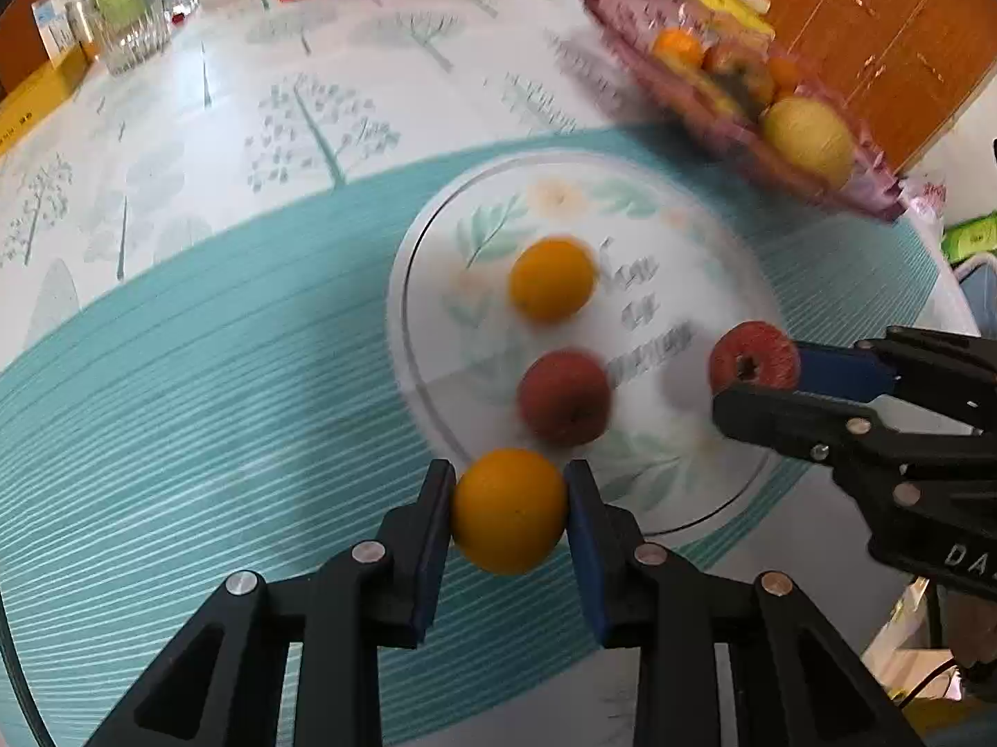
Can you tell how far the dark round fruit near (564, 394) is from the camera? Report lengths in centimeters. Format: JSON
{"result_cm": 13.3}
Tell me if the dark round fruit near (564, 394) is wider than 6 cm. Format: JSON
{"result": false}
